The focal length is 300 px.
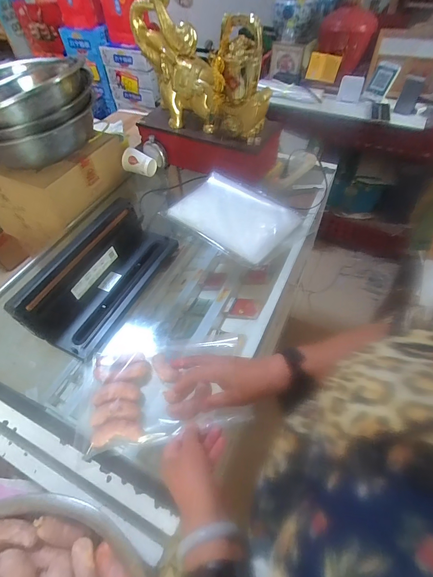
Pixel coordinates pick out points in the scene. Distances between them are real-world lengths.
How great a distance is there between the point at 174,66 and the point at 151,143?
8.09 inches

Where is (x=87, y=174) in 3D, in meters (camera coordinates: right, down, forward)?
(-0.358, -0.318, 0.831)

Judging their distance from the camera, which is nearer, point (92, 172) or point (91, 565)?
point (91, 565)

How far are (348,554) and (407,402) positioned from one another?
0.11 m

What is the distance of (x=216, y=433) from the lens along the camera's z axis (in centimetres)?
46.4

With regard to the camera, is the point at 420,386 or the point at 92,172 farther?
the point at 92,172

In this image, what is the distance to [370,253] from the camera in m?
1.76

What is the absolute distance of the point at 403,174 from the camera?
4.698 ft

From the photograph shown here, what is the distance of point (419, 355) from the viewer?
0.814 ft

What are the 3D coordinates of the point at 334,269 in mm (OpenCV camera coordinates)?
(684, -109, 1734)

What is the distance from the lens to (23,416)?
0.52 meters

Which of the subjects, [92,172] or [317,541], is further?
[92,172]

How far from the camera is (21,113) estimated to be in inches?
25.90

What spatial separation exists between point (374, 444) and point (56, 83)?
879mm

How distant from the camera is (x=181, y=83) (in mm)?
772

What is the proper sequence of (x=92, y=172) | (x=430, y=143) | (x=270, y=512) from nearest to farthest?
1. (x=270, y=512)
2. (x=92, y=172)
3. (x=430, y=143)

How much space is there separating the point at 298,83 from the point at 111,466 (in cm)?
157.3

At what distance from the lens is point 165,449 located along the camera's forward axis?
446 millimetres

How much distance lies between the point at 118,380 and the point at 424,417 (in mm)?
451

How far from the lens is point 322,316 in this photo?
1.63m

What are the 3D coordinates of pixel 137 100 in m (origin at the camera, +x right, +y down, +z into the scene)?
(-0.559, -1.322, 2.102)

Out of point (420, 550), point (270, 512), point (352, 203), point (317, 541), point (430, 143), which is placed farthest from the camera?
point (352, 203)

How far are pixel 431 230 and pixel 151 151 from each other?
1.10 meters
